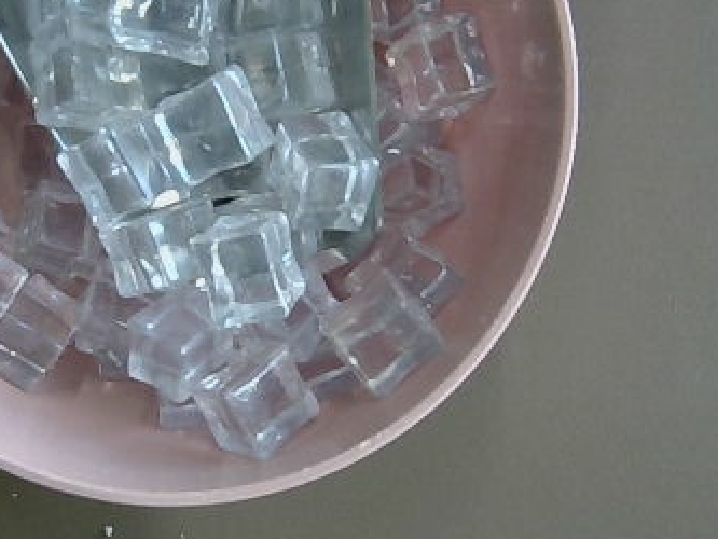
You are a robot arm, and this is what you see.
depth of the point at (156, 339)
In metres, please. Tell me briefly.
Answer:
Measured from the camera, the point at (156, 339) is 0.260 metres away.
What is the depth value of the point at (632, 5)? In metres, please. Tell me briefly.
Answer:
The distance from the camera to the point at (632, 5) is 0.348 metres.
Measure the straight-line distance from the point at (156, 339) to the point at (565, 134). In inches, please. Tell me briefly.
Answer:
The point at (156, 339) and the point at (565, 134) sit about 4.5 inches from each other.
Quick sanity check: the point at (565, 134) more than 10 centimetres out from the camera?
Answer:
Yes.
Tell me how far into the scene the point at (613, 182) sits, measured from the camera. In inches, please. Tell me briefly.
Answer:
The camera is separated from the point at (613, 182) by 13.6 inches.
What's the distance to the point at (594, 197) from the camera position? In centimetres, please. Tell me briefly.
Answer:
Relative to the camera, the point at (594, 197) sits at a depth of 34.6 centimetres.
